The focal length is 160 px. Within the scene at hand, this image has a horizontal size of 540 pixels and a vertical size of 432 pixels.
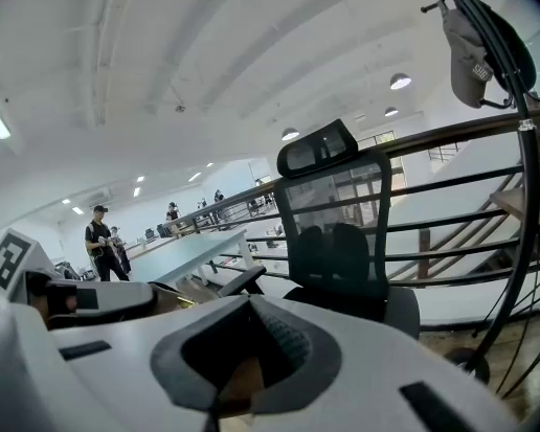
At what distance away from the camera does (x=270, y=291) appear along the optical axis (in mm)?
1372

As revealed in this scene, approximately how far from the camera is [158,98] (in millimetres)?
2242

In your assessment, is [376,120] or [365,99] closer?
[365,99]

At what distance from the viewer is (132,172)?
95.81 inches

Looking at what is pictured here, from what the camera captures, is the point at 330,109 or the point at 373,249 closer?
the point at 373,249

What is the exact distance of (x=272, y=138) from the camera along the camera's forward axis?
502.0cm

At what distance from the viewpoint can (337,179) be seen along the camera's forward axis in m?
0.583

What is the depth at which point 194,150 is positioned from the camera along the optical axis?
343.6cm

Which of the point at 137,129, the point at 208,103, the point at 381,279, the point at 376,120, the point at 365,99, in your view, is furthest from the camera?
the point at 376,120

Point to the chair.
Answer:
(337, 228)

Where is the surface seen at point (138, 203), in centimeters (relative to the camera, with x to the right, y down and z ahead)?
(-436.2, -44.5, 420.8)

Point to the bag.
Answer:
[246, 379]

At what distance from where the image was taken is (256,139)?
15.904 feet

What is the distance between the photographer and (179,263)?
795 millimetres

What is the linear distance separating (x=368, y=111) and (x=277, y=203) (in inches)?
225.14

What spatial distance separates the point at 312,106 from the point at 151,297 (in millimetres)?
5542

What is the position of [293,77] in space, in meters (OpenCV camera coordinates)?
(0.661, -3.325, 3.133)

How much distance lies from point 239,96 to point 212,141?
134.8cm

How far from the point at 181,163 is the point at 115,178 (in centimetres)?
148.8
